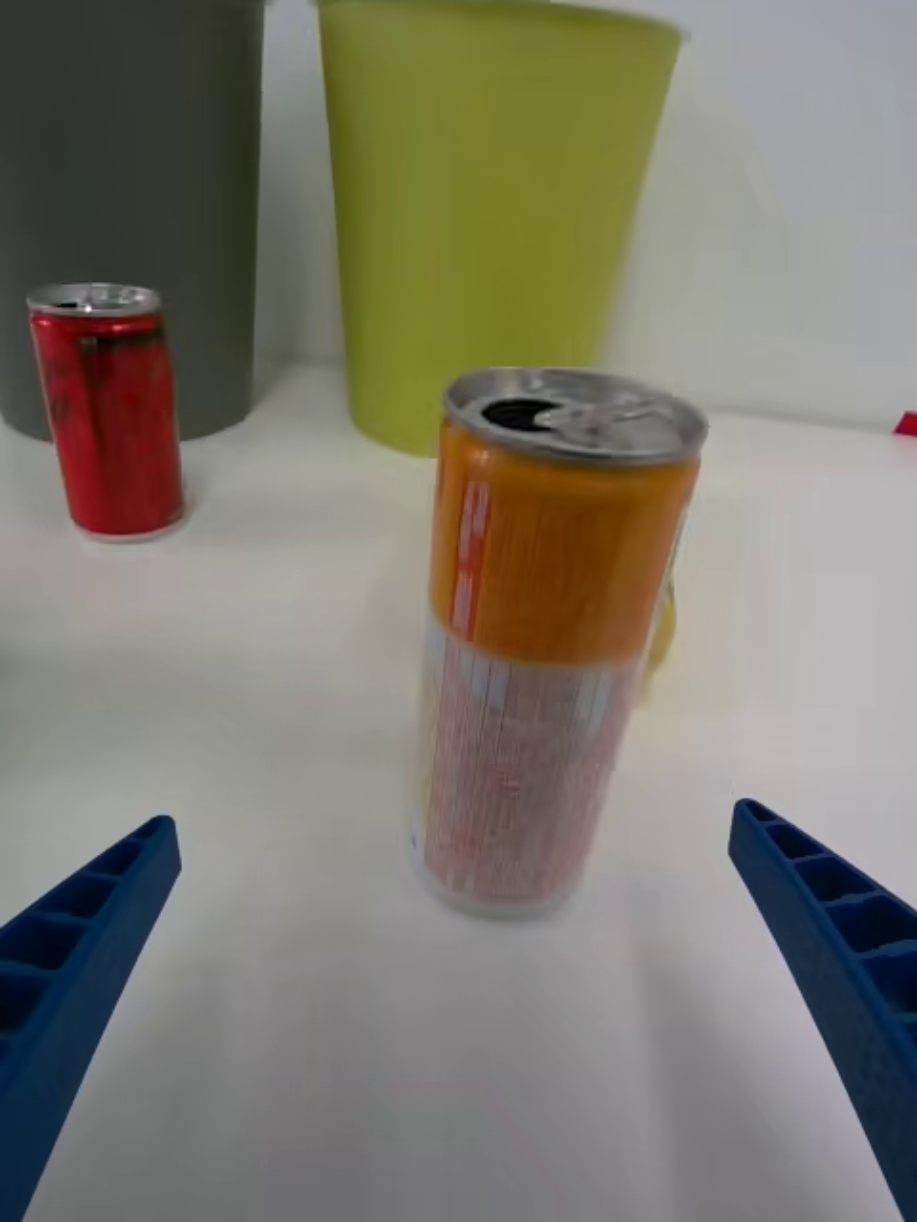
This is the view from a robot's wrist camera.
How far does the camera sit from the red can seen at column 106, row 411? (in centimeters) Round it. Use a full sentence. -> Relative to the camera, the red can seen at column 106, row 411 sits at a depth of 31 cm.
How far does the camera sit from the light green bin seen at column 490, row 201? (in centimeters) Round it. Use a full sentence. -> Relative to the camera, the light green bin seen at column 490, row 201 sits at a depth of 38 cm.
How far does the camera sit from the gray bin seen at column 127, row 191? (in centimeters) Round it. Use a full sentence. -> Relative to the camera, the gray bin seen at column 127, row 191 sits at a depth of 37 cm.
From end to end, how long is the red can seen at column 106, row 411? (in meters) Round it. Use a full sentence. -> The estimated length of the red can seen at column 106, row 411 is 0.11 m.
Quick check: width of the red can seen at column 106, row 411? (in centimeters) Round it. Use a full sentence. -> The red can seen at column 106, row 411 measures 5 cm across.
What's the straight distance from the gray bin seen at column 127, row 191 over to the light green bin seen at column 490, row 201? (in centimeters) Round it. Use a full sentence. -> The real-world distance between the gray bin seen at column 127, row 191 and the light green bin seen at column 490, row 201 is approximately 18 cm.
